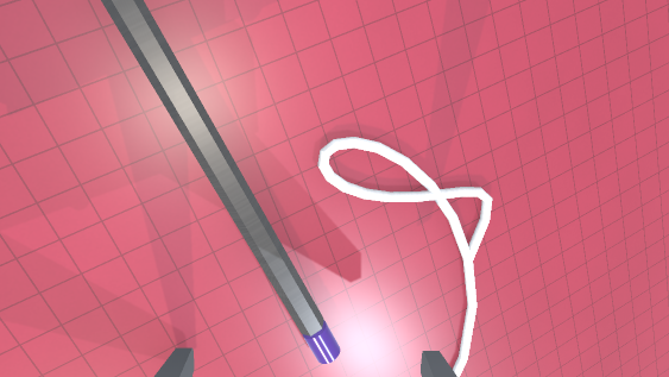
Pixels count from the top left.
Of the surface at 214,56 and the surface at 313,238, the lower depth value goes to the surface at 214,56.
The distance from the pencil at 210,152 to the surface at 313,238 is 4 centimeters.
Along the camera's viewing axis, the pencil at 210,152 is 11 centimeters out.
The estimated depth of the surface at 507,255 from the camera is 16 centimeters.
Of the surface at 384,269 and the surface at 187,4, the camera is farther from the surface at 384,269.
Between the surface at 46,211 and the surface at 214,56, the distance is 5 centimeters.
